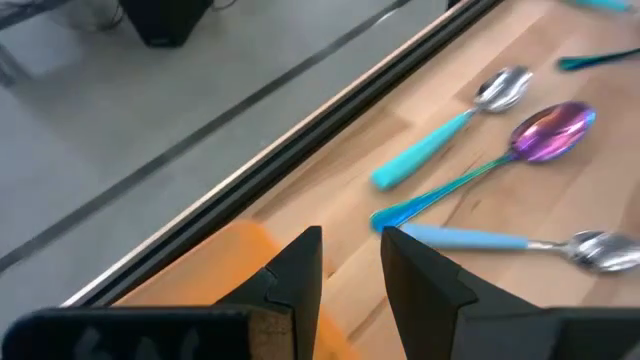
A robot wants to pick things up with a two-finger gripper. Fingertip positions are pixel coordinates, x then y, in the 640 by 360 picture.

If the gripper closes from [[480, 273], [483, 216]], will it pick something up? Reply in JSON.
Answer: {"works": true}

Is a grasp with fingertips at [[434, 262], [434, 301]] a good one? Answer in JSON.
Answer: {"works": false, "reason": "misses"}

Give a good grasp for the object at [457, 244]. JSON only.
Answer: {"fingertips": [[447, 261], [452, 216]]}

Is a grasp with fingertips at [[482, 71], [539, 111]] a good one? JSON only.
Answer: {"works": true}

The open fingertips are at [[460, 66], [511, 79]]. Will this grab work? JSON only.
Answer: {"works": false, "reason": "finger_hits_object"}

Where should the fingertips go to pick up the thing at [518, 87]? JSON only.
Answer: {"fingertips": [[483, 78], [521, 112]]}

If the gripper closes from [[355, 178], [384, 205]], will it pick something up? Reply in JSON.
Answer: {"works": false, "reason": "slips"}

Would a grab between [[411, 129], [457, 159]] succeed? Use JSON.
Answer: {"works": true}

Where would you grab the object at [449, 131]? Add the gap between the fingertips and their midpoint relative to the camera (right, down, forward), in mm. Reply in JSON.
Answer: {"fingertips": [[411, 138], [444, 161]], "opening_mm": 38, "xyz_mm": [94, -30, 292]}

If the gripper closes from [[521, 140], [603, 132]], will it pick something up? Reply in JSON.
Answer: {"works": false, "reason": "slips"}

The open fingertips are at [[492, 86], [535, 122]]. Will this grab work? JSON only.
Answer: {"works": false, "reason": "finger_hits_object"}

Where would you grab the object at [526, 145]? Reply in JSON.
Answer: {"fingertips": [[516, 115], [576, 162]]}

